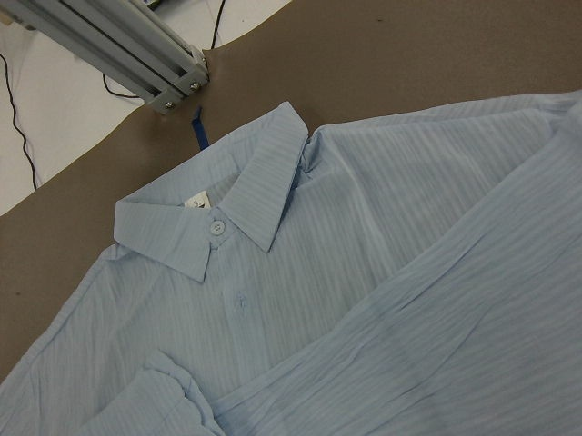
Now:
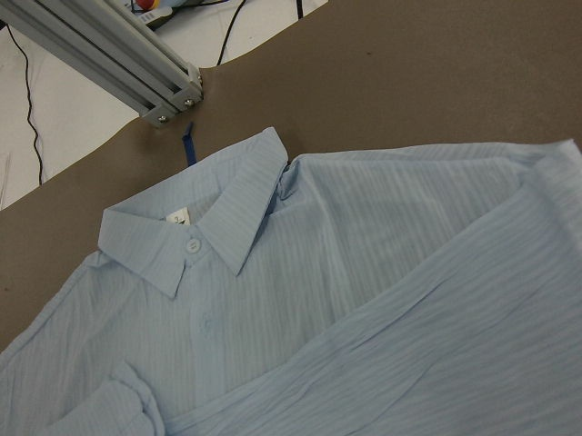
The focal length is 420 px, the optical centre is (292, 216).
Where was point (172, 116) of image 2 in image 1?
[178, 101]
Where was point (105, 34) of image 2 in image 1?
[111, 16]
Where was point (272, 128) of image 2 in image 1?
[287, 103]
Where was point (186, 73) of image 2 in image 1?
[191, 55]
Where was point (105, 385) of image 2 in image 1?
[140, 376]
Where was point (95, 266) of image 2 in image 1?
[114, 259]
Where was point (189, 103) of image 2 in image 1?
[195, 86]
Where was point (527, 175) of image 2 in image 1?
[561, 122]
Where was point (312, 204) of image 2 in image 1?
[339, 173]
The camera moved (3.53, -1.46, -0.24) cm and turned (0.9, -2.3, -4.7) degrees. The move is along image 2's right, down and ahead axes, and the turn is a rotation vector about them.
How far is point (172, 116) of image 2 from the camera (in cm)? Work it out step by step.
Match in image 1: (178, 101)
Lens distortion: small
With the camera's turn undone = (178, 101) rotated by (-0.9, 2.3, 4.7) degrees = (206, 101)
Shift in x = 206 - 172 = 34 px
Pixels from centre = 206 - 292 = -86 px
Depth = (focal length * move right - pixels from centre * move ahead) / shift = (420 * 3.53 - (-86) * (-0.24)) / 34 = (1482.6 - 20.64) / 34 = 1461.96 / 34 = 43.0 cm
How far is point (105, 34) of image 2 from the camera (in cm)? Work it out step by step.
Match in image 1: (111, 16)
Lens distortion: small
With the camera's turn undone = (111, 16) rotated by (-0.9, 2.3, 4.7) degrees = (148, 14)
Shift in x = 148 - 105 = 43 px
Pixels from centre = 148 - 292 = -144 px
Depth = (focal length * move right - pixels from centre * move ahead) / shift = (420 * 3.53 - (-144) * (-0.24)) / 43 = (1482.6 - 34.56) / 43 = 1448.04 / 43 = 33.7 cm
